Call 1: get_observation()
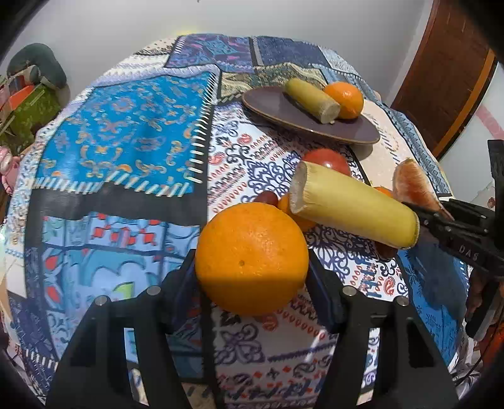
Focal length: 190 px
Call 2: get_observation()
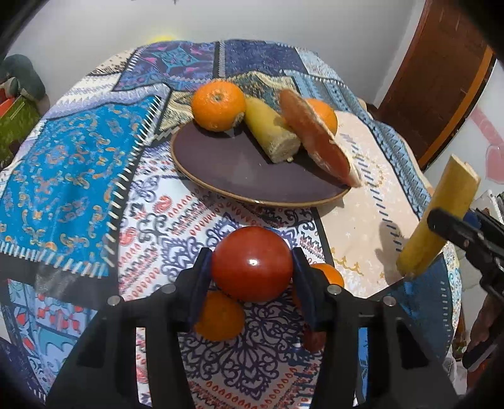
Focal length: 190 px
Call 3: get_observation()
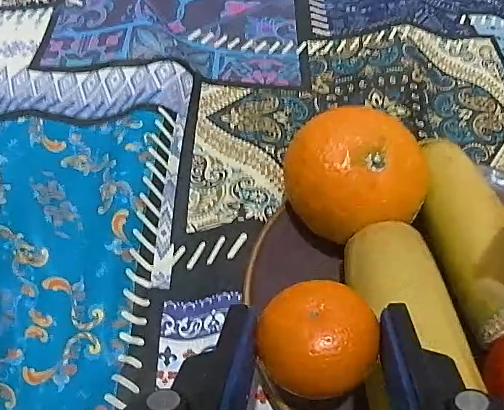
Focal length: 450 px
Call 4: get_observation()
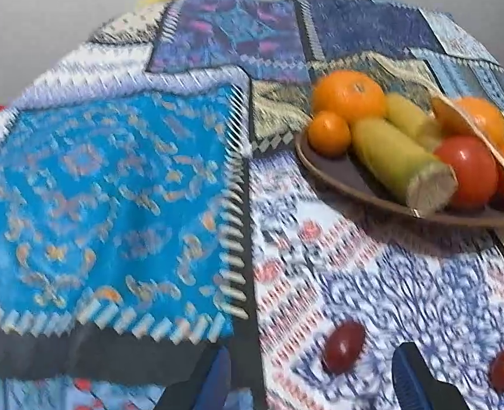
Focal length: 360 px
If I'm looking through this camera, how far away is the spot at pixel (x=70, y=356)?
The spot at pixel (x=70, y=356) has a depth from the camera of 0.148 meters.
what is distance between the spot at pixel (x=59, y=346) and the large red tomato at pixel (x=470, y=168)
The straight-line distance between the spot at pixel (x=59, y=346) and the large red tomato at pixel (x=470, y=168) is 0.255 meters.
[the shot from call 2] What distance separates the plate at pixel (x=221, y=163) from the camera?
The plate at pixel (x=221, y=163) has a depth from the camera of 0.177 meters.
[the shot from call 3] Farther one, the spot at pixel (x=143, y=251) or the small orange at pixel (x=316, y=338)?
Comparing how far the spot at pixel (x=143, y=251) and the small orange at pixel (x=316, y=338) are from the camera, the farther is the spot at pixel (x=143, y=251).
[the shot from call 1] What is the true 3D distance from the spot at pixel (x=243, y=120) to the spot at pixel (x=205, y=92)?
From the spot at pixel (x=243, y=120) to the spot at pixel (x=205, y=92) it is 0.100 meters.
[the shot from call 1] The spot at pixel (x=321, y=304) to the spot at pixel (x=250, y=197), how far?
The actual distance between the spot at pixel (x=321, y=304) and the spot at pixel (x=250, y=197) is close to 0.105 meters.
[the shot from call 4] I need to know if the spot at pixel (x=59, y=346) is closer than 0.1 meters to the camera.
No
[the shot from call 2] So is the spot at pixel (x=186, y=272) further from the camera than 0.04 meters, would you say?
Yes
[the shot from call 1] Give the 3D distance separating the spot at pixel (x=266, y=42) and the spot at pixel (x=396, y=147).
The spot at pixel (x=266, y=42) and the spot at pixel (x=396, y=147) sit about 0.466 meters from each other.
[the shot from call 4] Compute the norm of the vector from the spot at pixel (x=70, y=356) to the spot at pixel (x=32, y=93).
The segment joining the spot at pixel (x=70, y=356) and the spot at pixel (x=32, y=93) has a length of 0.323 meters.
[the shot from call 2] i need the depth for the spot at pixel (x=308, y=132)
The distance between the camera and the spot at pixel (x=308, y=132) comes out to 0.157 meters.
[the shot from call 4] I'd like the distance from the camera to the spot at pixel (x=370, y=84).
The spot at pixel (x=370, y=84) is at a depth of 0.280 meters.
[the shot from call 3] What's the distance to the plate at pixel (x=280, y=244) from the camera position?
The distance from the camera to the plate at pixel (x=280, y=244) is 0.187 meters.
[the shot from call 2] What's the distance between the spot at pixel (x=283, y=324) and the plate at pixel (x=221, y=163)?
The estimated distance from the plate at pixel (x=221, y=163) to the spot at pixel (x=283, y=324) is 0.146 meters.
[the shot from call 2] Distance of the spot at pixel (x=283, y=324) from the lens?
From where the picture was taken, the spot at pixel (x=283, y=324) is about 0.116 meters away.
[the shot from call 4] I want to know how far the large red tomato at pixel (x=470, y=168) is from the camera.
The distance from the camera to the large red tomato at pixel (x=470, y=168) is 0.190 meters.
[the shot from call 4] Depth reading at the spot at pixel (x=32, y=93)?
The estimated depth of the spot at pixel (x=32, y=93) from the camera is 0.343 meters.
